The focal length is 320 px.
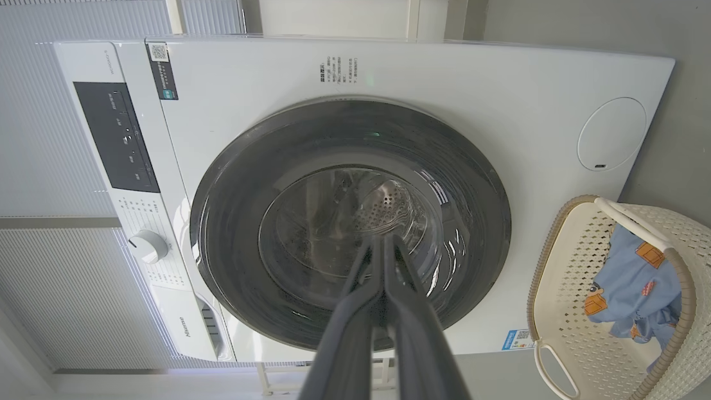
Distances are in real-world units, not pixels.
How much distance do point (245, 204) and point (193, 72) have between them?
0.170 metres

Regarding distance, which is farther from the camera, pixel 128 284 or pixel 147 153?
pixel 128 284

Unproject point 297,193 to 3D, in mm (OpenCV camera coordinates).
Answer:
(-86, -9, 475)

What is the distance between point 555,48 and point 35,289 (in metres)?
2.579

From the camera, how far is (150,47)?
1.193ft

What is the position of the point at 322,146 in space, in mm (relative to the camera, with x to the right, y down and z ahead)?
(-39, -63, 383)

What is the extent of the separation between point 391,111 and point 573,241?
0.362 meters

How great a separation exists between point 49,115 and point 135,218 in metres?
1.335

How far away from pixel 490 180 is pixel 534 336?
305 mm

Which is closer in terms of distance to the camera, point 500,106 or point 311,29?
point 500,106

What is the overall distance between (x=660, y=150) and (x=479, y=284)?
327 millimetres

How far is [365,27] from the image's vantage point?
1.118 m

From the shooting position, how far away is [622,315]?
0.380m

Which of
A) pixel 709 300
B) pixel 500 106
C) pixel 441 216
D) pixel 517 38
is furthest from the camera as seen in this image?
pixel 517 38

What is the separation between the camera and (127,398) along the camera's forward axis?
6.179 feet

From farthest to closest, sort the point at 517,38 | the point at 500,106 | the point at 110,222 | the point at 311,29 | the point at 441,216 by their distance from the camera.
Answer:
the point at 110,222, the point at 311,29, the point at 517,38, the point at 441,216, the point at 500,106

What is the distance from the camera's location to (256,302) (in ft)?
1.730

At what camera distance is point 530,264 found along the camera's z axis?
0.533m

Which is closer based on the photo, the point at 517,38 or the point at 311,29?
the point at 517,38

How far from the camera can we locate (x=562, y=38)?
0.621 meters

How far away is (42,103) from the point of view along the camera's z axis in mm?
1307

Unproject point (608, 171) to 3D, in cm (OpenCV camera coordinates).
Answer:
(38.0, -4.3, 45.5)

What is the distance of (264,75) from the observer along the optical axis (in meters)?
0.377
